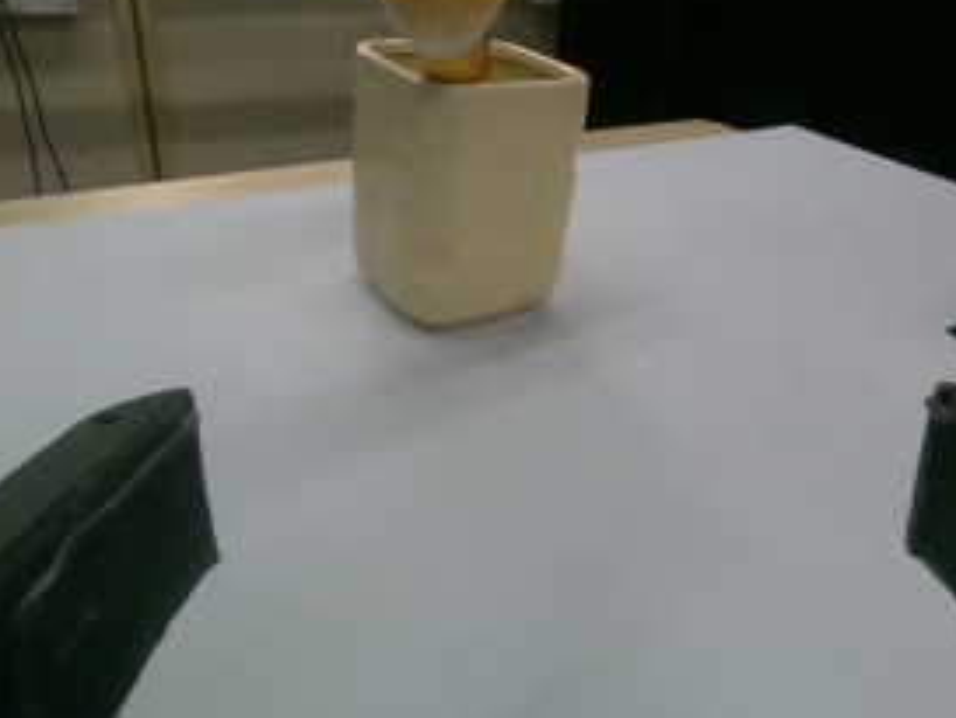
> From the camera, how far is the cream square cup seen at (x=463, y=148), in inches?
I'd estimate 11.5 in.
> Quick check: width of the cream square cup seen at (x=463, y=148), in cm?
9.6 cm
